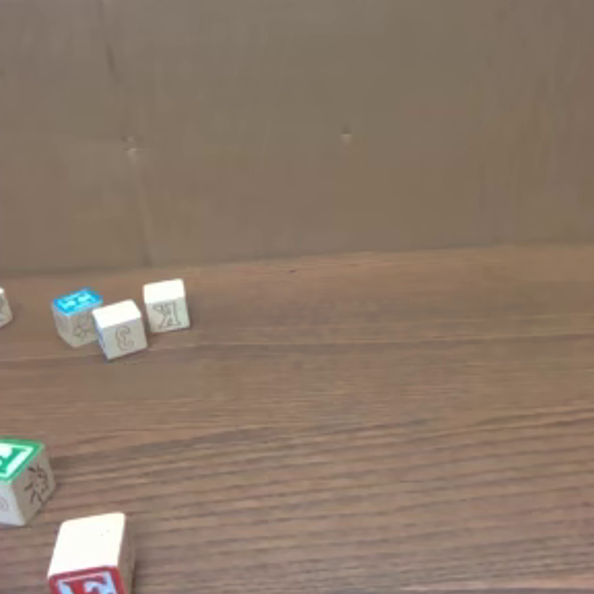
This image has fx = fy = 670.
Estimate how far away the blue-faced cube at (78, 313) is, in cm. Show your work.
True size ~ 3.9 cm
Edges: (72, 294), (89, 343)
Apparent size = sqrt((89 - 72)**2 + (343 - 294)**2) = 52 px
Depth = focal length * true size / apparent size = 670 * 3.9 / 52 = 50.2 cm
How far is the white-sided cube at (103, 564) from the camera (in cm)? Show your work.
True size ~ 3.7 cm
Edges: (47, 572), (135, 561)
Apparent size = sqrt((135 - 47)**2 + (572 - 561)**2) = 89 px
Depth = focal length * true size / apparent size = 670 * 3.7 / 89 = 27.9 cm
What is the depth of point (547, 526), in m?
0.325
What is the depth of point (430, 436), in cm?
39.2
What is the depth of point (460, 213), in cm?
61.7
